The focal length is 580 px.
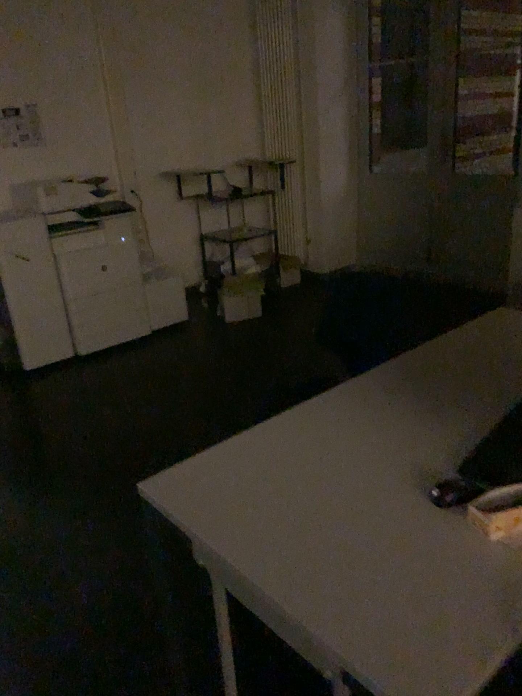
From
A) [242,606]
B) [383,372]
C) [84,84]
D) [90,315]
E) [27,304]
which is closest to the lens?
[242,606]

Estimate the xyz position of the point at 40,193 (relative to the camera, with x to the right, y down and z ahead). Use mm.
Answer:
(-1465, -986, 3910)

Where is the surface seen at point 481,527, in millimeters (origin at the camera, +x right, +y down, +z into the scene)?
(418, 353, 1102)

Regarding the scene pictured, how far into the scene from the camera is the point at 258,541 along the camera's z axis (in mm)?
1119

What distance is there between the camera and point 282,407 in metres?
2.46

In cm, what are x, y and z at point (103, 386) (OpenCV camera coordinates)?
(-97, 28, 361)

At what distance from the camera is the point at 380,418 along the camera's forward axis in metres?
1.52

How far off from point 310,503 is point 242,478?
0.58 feet

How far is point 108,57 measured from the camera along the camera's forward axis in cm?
449

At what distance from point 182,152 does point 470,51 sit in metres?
2.38

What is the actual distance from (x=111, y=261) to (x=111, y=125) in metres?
1.30

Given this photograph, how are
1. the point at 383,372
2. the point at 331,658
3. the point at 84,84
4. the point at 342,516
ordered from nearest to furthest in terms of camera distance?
the point at 331,658 < the point at 342,516 < the point at 383,372 < the point at 84,84

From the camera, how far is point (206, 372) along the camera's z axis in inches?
143

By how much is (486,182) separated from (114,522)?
375 cm

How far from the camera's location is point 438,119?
15.2 ft

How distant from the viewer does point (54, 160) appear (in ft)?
14.4

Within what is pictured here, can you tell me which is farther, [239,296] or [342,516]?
[239,296]

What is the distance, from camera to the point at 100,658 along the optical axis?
1760mm

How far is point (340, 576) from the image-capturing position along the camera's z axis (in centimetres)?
102

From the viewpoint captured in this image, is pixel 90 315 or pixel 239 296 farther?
pixel 239 296

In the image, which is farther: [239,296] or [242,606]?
[239,296]

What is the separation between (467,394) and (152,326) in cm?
319

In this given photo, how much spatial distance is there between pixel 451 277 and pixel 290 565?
4.24 metres
